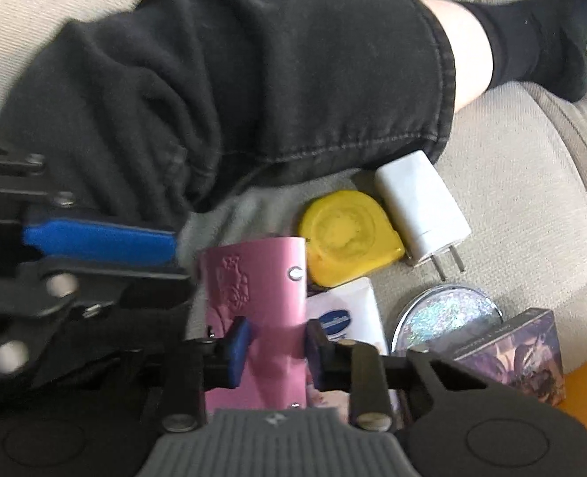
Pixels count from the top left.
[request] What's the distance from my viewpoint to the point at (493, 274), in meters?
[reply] The camera is 0.167 meters from the point at (493, 274).
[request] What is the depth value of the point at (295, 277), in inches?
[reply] Looks like 5.0 inches.
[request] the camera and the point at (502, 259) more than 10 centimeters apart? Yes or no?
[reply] Yes.
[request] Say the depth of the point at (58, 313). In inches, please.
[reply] The camera is 2.3 inches from the point at (58, 313).
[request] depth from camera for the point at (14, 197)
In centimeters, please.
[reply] That's 7.1 centimeters.
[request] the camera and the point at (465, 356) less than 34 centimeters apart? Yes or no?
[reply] Yes.
